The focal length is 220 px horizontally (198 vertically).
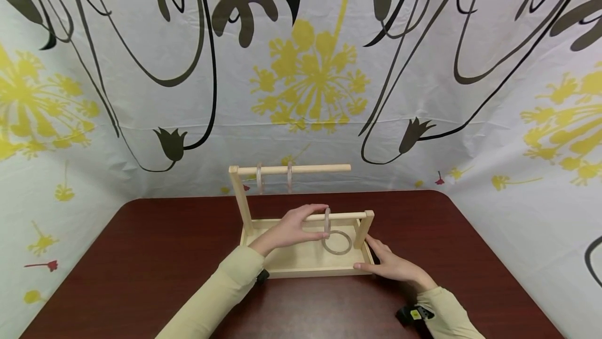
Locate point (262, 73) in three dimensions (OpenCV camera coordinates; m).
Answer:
(-0.067, -0.208, 0.443)

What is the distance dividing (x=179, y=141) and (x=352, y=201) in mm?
508

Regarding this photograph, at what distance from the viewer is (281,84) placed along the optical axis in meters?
0.456

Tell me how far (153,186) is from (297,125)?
464 millimetres

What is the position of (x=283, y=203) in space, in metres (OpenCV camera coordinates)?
(-0.038, 0.119, 0.702)

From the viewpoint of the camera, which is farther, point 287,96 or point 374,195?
point 374,195

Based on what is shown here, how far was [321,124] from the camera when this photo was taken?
1.723 ft

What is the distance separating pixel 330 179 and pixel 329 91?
293mm

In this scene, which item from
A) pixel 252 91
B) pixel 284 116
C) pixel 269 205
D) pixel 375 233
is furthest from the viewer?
pixel 269 205

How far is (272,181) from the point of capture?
2.241ft

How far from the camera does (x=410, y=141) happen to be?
58.7 cm

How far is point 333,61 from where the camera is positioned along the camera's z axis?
0.430 metres

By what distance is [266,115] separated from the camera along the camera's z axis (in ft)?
1.650

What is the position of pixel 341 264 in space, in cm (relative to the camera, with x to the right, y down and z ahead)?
(10.5, 24.4, 51.7)

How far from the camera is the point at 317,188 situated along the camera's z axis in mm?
691

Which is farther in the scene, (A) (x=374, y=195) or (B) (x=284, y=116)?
(A) (x=374, y=195)

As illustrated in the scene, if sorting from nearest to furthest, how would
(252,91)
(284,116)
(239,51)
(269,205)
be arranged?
(239,51) < (252,91) < (284,116) < (269,205)

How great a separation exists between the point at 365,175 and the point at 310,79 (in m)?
0.353

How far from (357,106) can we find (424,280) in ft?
1.313

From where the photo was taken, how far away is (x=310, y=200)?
70.6 centimetres

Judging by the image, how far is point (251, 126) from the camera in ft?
1.715

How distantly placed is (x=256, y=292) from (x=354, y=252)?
24.6cm

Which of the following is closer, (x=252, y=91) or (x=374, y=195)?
(x=252, y=91)
